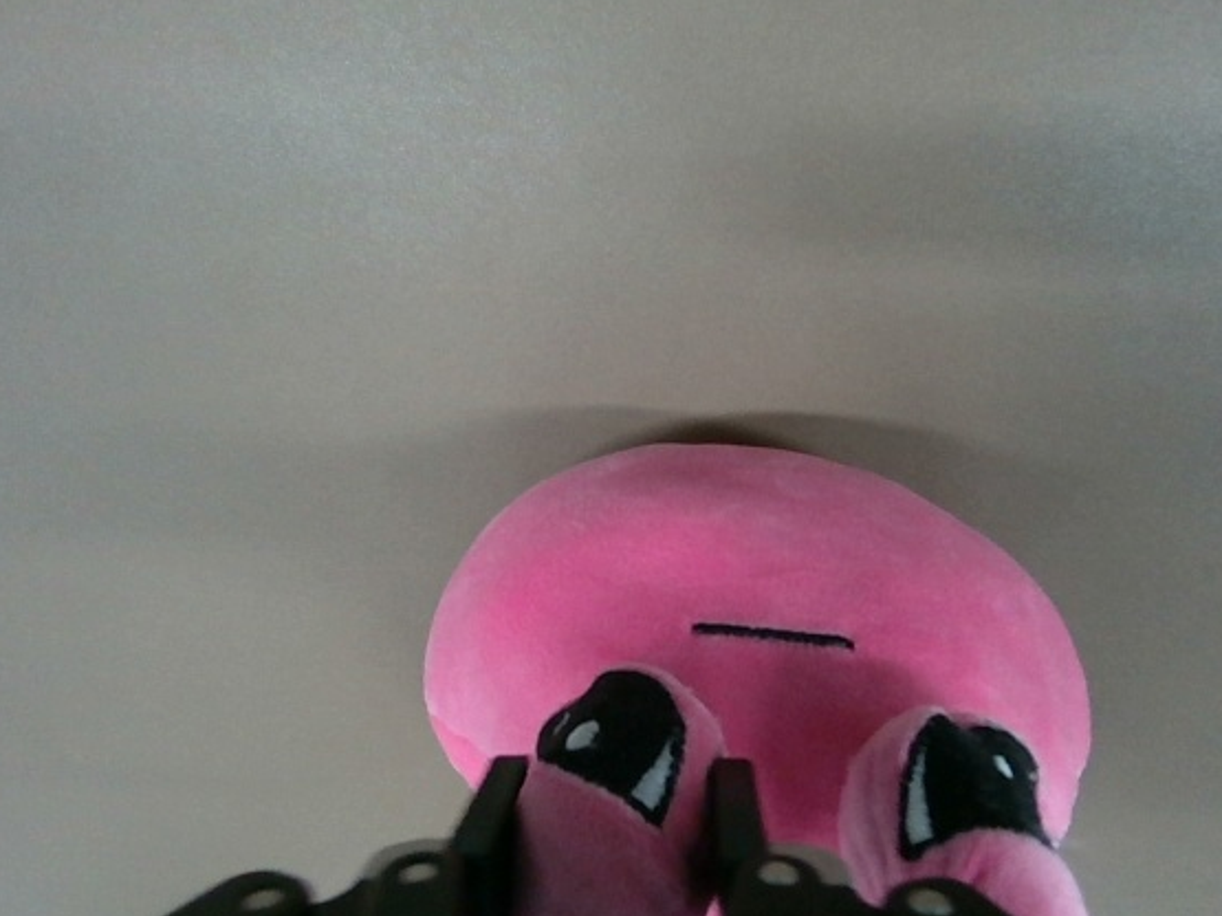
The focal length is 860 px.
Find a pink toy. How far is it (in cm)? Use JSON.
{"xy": [674, 606], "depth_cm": 19.4}
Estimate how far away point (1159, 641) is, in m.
0.31
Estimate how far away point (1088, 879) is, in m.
0.36
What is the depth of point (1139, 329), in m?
0.27
